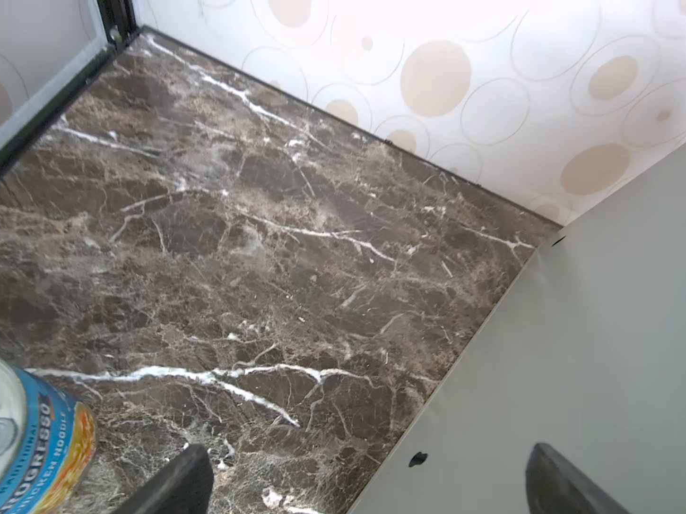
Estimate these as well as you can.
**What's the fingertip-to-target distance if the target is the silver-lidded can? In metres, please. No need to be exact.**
Estimated at 0.17m.

